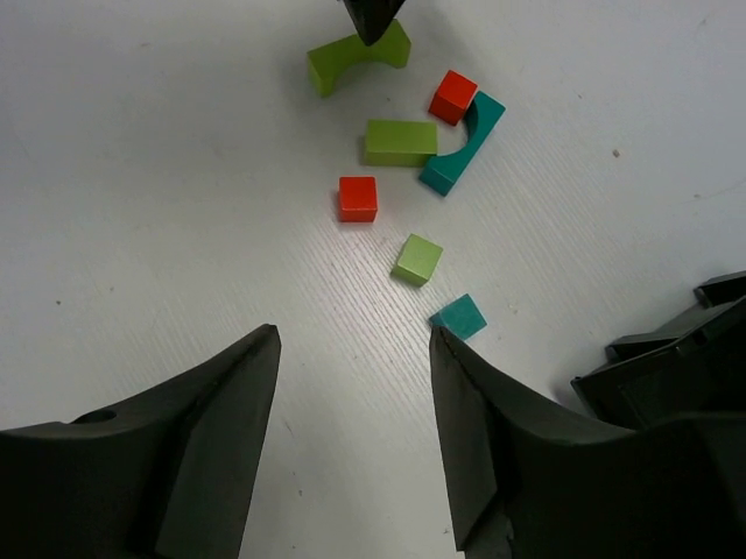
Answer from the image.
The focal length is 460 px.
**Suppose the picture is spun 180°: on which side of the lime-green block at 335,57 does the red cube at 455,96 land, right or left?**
left

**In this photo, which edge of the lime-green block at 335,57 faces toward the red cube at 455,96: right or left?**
right

